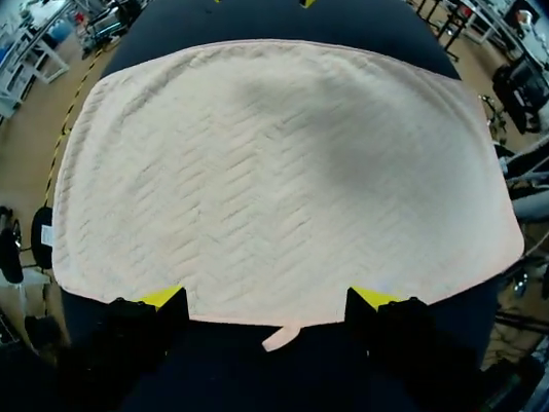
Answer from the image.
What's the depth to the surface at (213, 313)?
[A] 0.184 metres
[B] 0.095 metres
[A] 0.184 metres
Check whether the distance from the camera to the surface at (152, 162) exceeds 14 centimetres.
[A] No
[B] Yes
[B] Yes
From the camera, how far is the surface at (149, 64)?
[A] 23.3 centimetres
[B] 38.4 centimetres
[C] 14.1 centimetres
[A] 23.3 centimetres
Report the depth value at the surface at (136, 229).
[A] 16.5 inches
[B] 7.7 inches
[B] 7.7 inches
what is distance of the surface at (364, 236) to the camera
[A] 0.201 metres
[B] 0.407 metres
[A] 0.201 metres
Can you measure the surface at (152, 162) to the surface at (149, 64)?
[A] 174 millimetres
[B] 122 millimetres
[A] 174 millimetres
